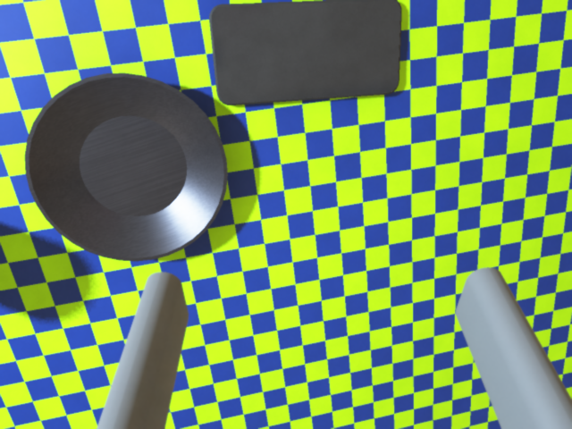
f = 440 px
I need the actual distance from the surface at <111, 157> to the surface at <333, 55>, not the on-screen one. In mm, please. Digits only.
206
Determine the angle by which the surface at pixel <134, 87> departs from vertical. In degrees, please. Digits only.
53
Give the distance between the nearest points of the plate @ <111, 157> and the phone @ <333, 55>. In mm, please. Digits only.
23
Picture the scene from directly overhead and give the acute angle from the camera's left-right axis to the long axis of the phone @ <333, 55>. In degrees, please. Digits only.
3
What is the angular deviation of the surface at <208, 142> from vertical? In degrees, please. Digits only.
53
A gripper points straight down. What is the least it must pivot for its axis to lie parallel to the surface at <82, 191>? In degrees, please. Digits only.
64
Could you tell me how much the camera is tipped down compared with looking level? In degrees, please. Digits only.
68
